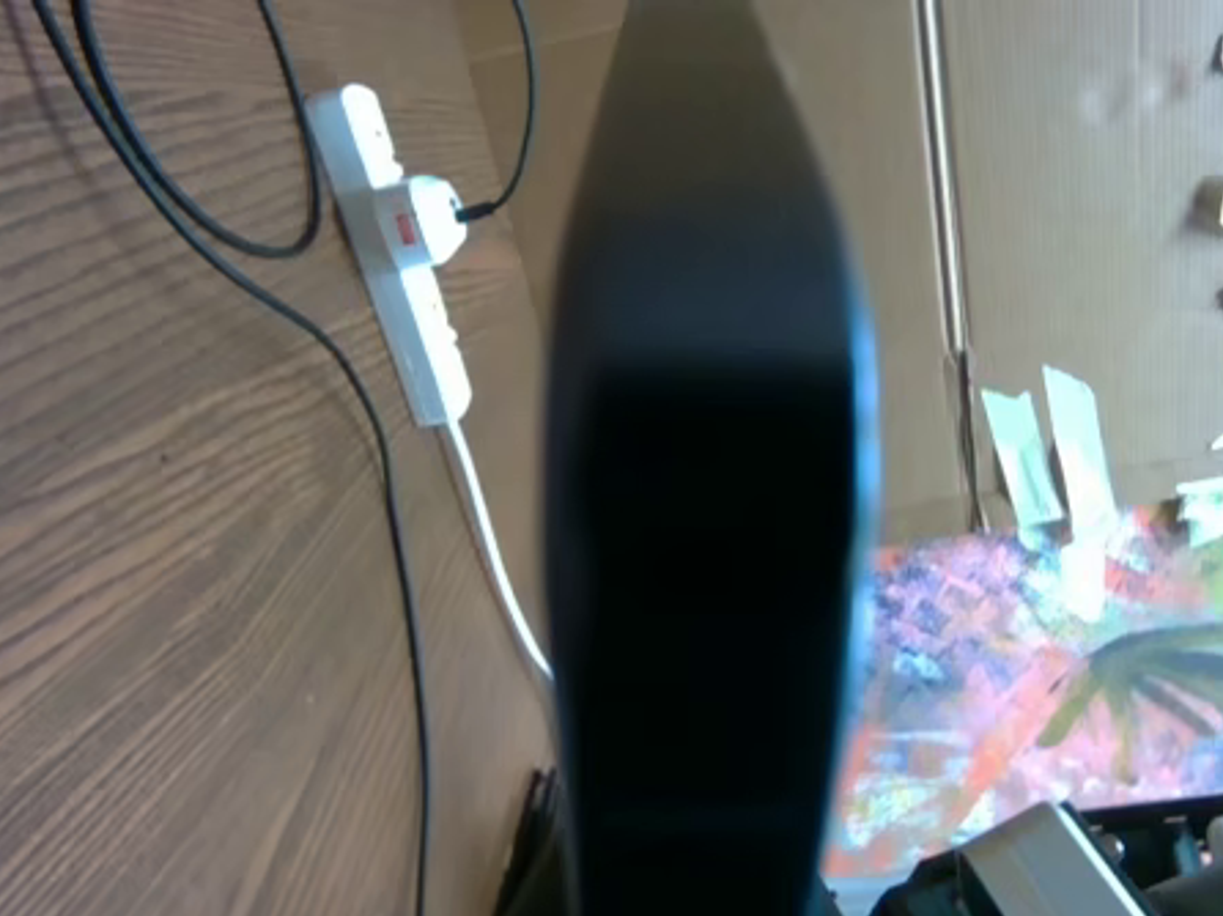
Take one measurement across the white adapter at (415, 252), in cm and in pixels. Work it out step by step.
Actual span ~ 20.1 cm
Edges: (355, 85), (468, 400)
Apparent span = sqrt((468 - 355)**2 + (400 - 85)**2) = 335 px
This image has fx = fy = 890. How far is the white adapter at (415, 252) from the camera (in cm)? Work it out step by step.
Distance = focal length * actual span / apparent span = 890 * 20.1 / 335 = 53.4 cm
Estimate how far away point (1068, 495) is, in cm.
104.0
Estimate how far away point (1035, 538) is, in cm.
106.7
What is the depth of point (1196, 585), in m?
1.089
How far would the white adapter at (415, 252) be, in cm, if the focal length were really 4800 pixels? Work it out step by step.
Distance = focal length * actual span / apparent span = 4800 * 20.1 / 335 = 288.0 cm
